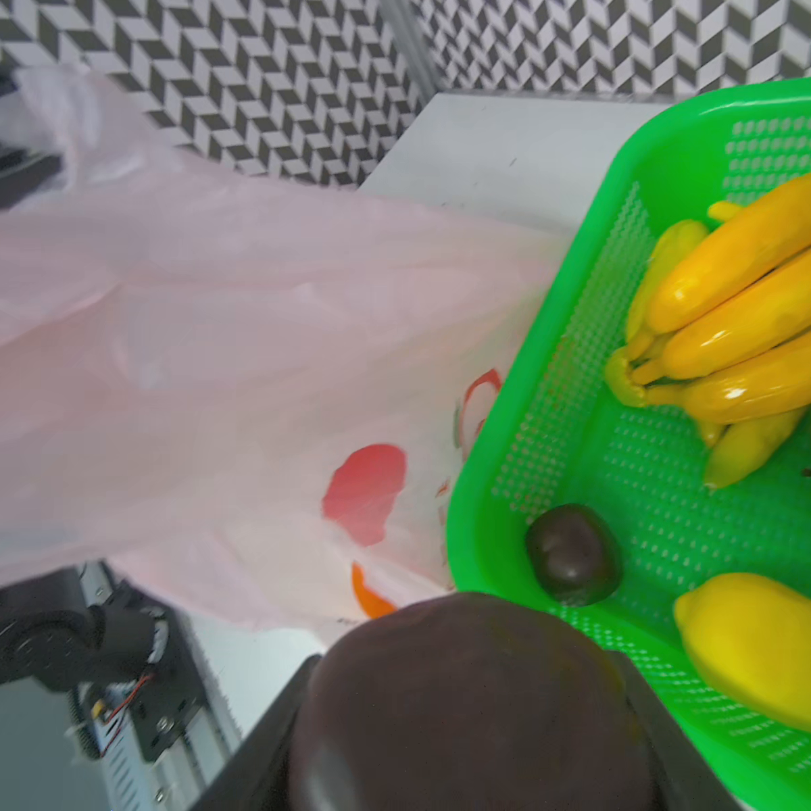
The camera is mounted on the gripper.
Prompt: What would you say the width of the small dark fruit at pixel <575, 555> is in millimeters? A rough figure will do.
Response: 52 millimeters.

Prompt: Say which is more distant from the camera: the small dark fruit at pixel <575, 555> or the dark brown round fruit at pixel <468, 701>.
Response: The small dark fruit.

